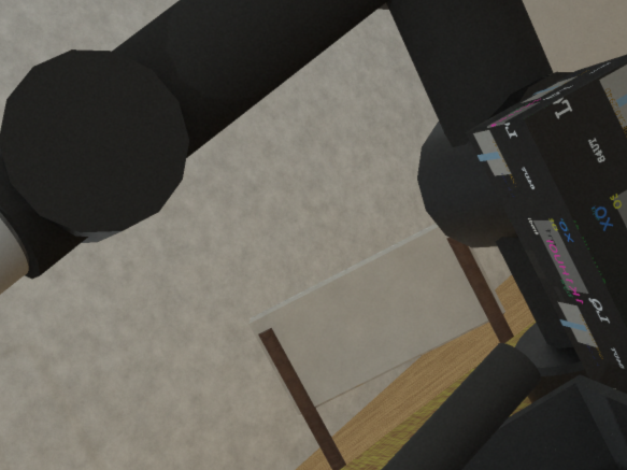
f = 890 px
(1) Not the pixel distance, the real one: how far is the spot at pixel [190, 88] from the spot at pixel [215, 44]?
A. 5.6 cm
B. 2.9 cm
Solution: B
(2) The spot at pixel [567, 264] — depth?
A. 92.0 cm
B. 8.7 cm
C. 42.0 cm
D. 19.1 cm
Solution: C
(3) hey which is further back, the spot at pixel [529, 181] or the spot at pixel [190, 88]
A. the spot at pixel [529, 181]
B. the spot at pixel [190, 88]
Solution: B
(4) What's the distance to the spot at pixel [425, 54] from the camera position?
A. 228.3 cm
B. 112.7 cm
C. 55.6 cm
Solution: C
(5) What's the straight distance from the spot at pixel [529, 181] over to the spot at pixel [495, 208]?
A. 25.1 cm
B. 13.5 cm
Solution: B
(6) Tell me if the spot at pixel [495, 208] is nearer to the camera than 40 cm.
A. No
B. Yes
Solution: A
